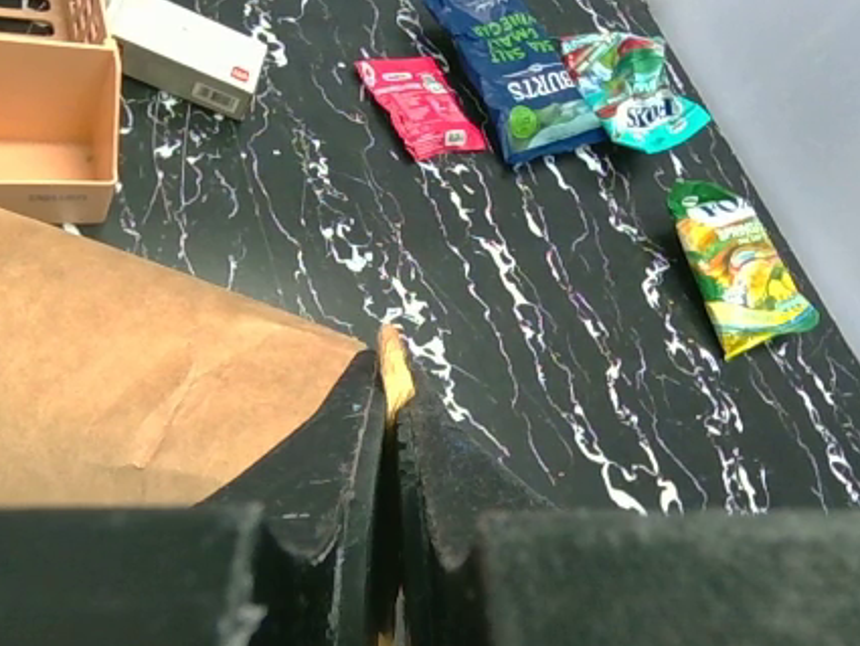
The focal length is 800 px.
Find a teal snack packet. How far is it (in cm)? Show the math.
Location: (620, 69)
Edge pixels: (600, 33), (671, 146)
Size in pixels = sqrt((671 - 600)**2 + (146 - 33)**2) = 133 px
Actual size ~ 13.6 cm
Depth = focal length * actual size / size in pixels = 800 * 13.6 / 133 = 81.8 cm
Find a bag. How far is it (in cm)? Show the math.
Location: (745, 282)
Edge pixels: (714, 185), (772, 336)
Size in pixels = sqrt((772 - 714)**2 + (336 - 185)**2) = 162 px
Actual size ~ 14.9 cm
Depth = focal length * actual size / size in pixels = 800 * 14.9 / 162 = 73.6 cm
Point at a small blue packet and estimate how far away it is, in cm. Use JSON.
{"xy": [543, 116], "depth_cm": 71.4}
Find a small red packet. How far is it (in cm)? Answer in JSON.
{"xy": [411, 90], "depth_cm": 67.9}
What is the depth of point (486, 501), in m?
0.08
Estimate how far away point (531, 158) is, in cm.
70.8
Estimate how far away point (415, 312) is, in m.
0.57
